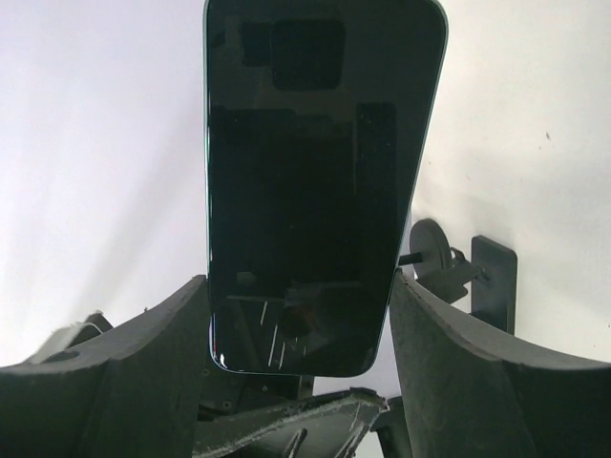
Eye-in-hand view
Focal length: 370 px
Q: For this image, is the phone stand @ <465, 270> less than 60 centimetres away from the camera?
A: Yes.
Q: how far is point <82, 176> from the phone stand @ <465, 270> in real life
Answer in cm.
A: 58.5 centimetres.
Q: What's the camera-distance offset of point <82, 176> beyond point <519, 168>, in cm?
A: 24.4 centimetres.
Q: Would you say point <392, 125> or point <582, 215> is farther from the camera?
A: Point <582, 215>.
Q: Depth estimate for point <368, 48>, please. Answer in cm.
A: 9.3 centimetres.
